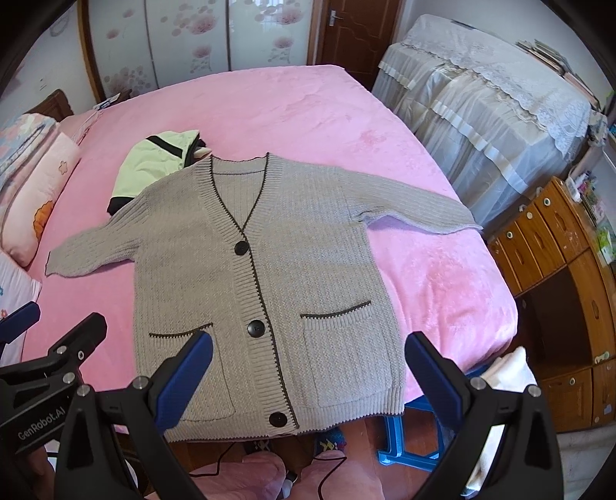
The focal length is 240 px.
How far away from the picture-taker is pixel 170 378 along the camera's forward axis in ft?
0.233

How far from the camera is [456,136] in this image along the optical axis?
0.906 meters

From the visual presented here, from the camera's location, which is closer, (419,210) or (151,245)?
(151,245)

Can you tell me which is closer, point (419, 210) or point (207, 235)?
point (207, 235)

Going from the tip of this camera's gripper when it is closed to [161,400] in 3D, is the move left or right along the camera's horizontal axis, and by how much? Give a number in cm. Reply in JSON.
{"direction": "left", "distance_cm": 5.3}

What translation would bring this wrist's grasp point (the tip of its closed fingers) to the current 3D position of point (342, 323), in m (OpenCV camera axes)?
(0.055, 0.061, 0.253)

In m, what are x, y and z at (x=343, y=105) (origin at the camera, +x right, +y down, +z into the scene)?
(0.137, -0.637, 0.780)

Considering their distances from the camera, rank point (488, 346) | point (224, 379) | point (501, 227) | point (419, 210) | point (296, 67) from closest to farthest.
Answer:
point (224, 379) < point (488, 346) < point (419, 210) < point (501, 227) < point (296, 67)

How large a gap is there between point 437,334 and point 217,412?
1.363ft

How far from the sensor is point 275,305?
0.387 m

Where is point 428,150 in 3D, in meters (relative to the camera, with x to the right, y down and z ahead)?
(0.672, -0.644, 1.088)

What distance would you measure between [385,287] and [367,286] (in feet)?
0.126

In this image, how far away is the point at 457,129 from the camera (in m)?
0.869

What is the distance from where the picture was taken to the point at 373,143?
0.649 metres

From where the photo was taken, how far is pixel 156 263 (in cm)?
40.3

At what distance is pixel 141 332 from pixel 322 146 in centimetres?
64.2

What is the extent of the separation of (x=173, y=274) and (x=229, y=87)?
1.016m

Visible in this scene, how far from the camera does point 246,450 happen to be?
2.041 ft

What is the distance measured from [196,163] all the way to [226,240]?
23.6cm

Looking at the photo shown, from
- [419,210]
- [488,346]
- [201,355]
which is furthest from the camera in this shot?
[419,210]

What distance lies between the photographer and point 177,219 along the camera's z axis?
0.454 m

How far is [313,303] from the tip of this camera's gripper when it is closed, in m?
0.269

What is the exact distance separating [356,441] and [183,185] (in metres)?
1.018

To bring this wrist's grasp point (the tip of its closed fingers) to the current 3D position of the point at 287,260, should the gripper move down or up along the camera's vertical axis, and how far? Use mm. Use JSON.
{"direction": "up", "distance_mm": 45}

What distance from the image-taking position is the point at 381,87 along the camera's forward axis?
55.40 inches

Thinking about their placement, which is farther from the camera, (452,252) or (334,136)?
(334,136)

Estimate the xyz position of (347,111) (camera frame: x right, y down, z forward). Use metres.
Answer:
(0.145, -0.581, 0.751)
